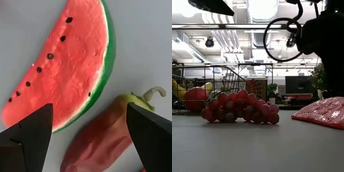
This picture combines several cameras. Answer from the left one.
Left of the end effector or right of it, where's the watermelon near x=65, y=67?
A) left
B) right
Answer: A) left
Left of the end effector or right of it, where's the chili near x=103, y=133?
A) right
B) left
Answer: A) right
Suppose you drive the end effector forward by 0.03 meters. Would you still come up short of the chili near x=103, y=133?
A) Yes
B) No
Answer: B) No
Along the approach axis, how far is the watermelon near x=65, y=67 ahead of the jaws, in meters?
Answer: 0.019 meters
